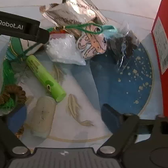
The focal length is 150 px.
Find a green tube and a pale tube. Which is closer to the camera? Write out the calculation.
Green tube: pixel (45, 75), depth ~ 20.1 cm
Pale tube: pixel (43, 117), depth ~ 17.2 cm
Comparison: 17.2 < 20.1
Closer: pale tube
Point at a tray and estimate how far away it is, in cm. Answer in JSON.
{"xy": [121, 81], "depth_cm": 20.4}
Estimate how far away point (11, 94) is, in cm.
19.7
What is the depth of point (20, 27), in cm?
12.3
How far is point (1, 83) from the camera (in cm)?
21.9
